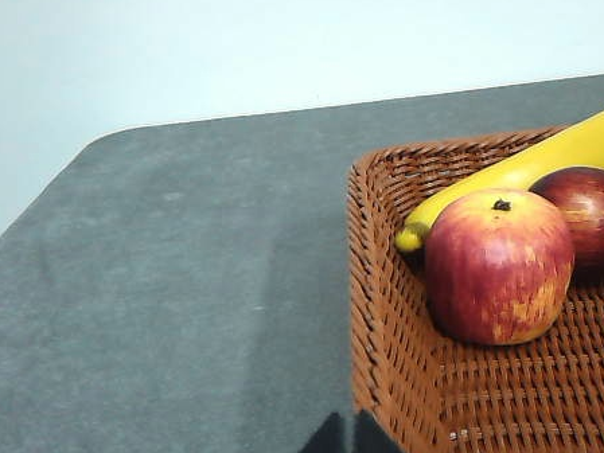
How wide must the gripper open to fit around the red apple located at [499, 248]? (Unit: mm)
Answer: 66 mm.
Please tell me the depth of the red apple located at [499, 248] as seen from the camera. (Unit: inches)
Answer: 10.5 in.
